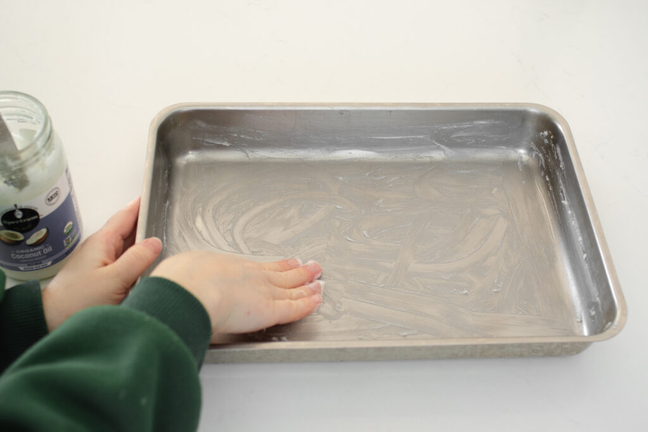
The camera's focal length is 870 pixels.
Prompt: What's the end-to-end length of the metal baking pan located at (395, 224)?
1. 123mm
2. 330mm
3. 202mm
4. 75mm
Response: 2

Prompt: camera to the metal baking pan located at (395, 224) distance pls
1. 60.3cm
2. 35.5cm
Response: 1

